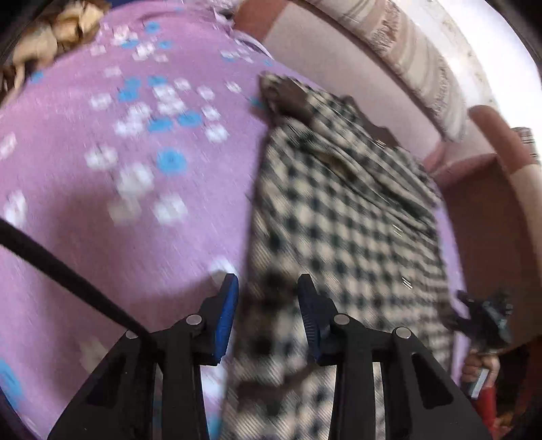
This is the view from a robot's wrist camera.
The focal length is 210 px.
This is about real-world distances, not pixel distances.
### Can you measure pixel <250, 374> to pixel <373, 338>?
79 mm

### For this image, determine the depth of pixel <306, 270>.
151 mm

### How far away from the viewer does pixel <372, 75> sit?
384 mm

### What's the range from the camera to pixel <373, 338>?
66 mm

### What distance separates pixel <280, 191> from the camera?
173 mm

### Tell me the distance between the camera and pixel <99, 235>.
92 mm

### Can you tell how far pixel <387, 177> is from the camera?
246 mm

